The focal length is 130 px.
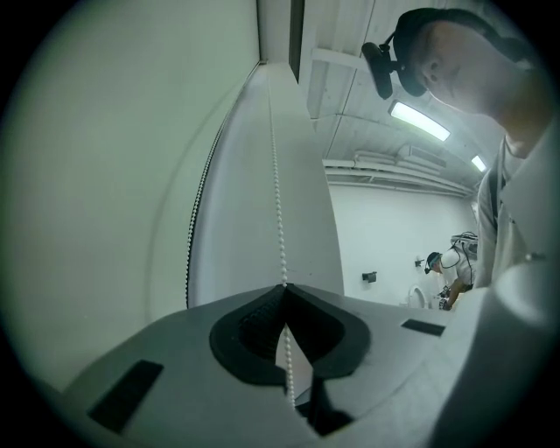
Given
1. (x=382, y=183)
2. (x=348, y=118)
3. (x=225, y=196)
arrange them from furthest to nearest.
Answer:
(x=382, y=183) → (x=348, y=118) → (x=225, y=196)

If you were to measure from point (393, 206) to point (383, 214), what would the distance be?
1.039 ft

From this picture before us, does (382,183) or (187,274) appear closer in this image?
(187,274)

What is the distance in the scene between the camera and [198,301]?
0.158m

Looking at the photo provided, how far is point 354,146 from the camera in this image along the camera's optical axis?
5.436 feet

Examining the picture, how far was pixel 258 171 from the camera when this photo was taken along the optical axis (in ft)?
0.745

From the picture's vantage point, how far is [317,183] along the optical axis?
21.5cm

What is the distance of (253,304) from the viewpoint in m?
0.075

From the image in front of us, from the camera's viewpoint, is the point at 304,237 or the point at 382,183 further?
the point at 382,183

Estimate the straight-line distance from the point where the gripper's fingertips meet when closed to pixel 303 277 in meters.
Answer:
0.065

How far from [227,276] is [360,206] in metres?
2.224

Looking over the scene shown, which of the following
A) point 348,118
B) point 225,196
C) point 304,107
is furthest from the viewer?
point 348,118

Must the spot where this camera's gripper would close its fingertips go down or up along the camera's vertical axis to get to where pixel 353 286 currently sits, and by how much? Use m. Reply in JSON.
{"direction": "down", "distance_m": 0.794}

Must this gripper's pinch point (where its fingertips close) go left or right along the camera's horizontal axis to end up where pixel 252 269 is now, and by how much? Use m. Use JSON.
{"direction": "left", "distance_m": 0.049}

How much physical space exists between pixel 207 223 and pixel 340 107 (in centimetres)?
180.4

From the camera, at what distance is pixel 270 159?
23.5cm

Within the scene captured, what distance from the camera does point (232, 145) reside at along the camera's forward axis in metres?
0.256

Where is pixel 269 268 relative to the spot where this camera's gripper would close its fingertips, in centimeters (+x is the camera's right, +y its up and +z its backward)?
(-2.5, -0.9, -6.4)

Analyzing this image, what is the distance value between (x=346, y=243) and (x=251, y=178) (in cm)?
181.8

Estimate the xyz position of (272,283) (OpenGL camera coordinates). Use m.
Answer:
(-0.012, -0.082, -0.167)

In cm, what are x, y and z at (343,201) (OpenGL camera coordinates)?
(96.2, 32.8, -193.8)

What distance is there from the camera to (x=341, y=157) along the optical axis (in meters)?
1.883

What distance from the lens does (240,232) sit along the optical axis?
0.630 feet

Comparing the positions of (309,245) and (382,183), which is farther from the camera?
(382,183)

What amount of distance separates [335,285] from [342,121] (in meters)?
1.893

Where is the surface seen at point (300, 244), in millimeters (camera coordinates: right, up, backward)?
(26, -31, -183)

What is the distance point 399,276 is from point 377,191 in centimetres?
146.7
